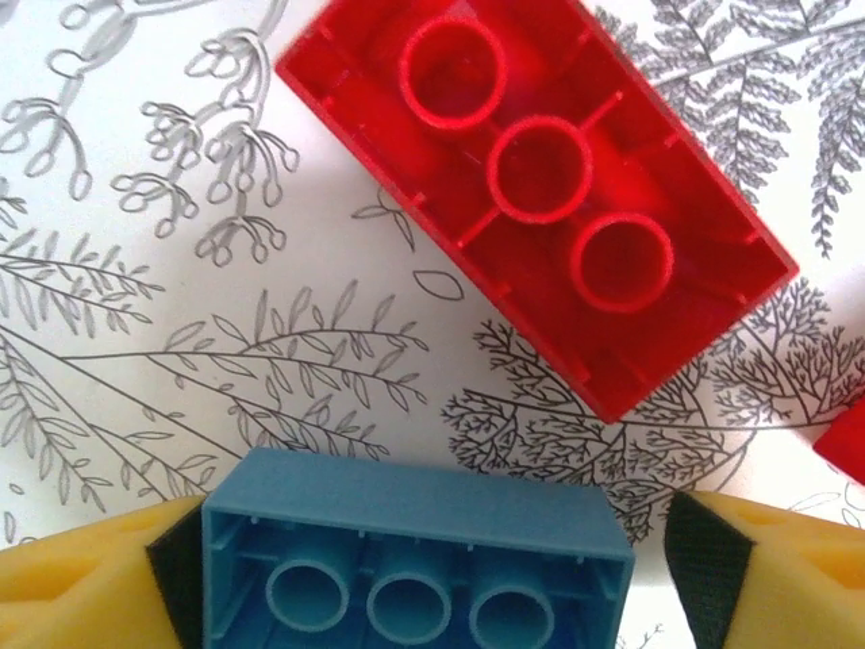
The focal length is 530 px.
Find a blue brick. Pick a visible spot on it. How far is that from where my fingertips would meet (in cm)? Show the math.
Where the fingertips would meet: at (447, 518), depth ≈ 9.4 cm
Blue brick: at (334, 553), depth ≈ 8.3 cm
Ahead = object depth − fingertip depth = 8.3 − 9.4 = -1.1 cm
Right of the fingertips ≈ -1.8 cm
Down from the fingertips ≈ 0.2 cm
Distance = √(ahead² + right² + down²) = √((-1.1)² + (-1.8)² + 0.2²) = 2.1 cm
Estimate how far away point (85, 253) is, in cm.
9.3
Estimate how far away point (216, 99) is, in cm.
8.7
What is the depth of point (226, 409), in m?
0.10
